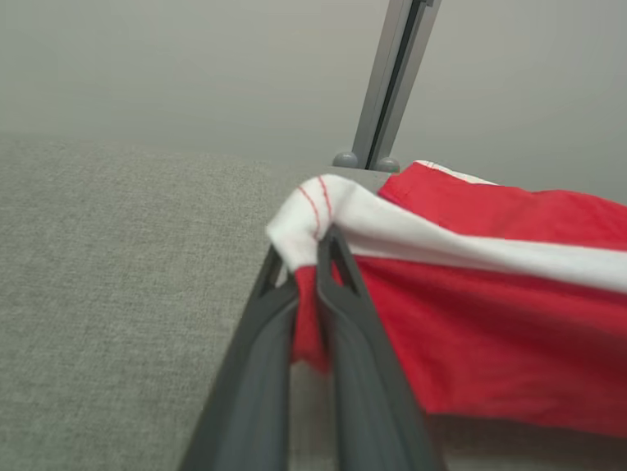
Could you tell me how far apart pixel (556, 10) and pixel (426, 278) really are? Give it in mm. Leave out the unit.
584

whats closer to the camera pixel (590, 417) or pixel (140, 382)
pixel (590, 417)

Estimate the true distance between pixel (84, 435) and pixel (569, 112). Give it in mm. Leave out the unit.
702

